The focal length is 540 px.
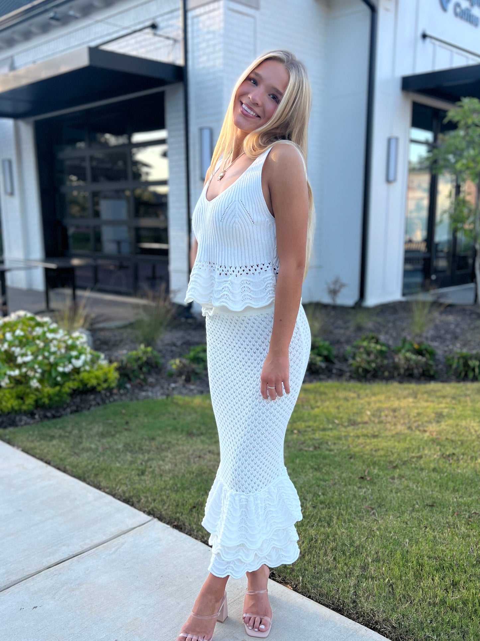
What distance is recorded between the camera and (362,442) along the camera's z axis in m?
3.54

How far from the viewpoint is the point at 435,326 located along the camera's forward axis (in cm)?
680

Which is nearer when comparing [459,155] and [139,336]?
[139,336]

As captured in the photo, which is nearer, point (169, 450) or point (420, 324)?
point (169, 450)

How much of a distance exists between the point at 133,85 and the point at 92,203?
284cm

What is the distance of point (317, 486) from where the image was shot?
2947 mm

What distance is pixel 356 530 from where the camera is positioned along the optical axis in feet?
8.25

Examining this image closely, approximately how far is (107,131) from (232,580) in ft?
27.5

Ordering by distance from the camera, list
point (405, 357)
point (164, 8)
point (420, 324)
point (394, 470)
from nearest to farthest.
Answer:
1. point (394, 470)
2. point (405, 357)
3. point (420, 324)
4. point (164, 8)

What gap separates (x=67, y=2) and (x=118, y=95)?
203cm

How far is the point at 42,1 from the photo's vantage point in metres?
8.32

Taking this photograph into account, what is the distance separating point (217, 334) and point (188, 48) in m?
6.47

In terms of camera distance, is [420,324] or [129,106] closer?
[420,324]

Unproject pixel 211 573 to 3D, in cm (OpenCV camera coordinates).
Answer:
(-10, 88, 187)

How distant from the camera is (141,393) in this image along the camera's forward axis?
4688 mm

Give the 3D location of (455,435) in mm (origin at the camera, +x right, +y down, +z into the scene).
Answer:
(1447, 772, 3617)

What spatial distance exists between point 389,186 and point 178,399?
18.4 ft

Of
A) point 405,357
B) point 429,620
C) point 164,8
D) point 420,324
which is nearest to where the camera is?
point 429,620

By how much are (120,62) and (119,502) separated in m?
5.54

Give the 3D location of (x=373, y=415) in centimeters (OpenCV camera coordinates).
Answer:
(100, 71, 405)

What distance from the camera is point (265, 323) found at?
180 cm

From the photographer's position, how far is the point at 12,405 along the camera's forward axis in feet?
13.1

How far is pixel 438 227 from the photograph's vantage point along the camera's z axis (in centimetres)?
1020
